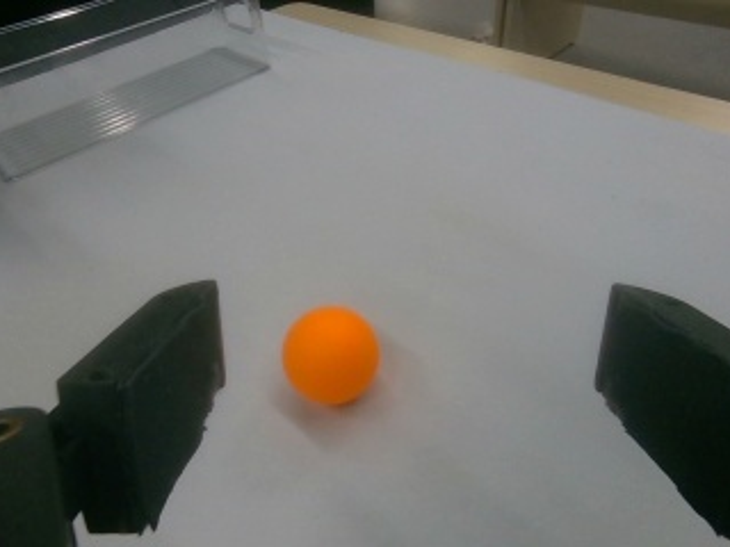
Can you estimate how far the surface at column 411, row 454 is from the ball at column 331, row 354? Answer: About 2.0 inches.
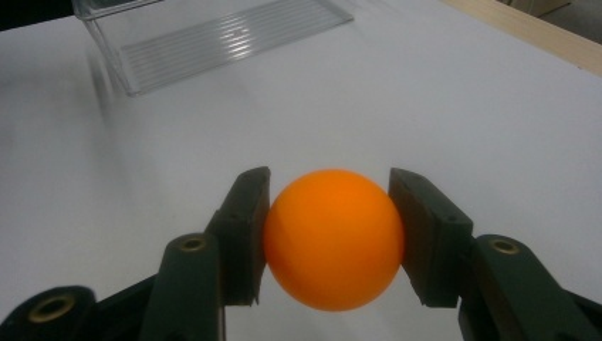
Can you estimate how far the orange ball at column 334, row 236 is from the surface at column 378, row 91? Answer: About 8.9 inches.
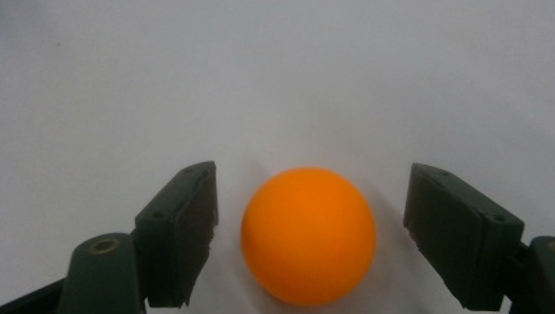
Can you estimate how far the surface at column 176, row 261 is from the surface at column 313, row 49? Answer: About 5.1 inches.
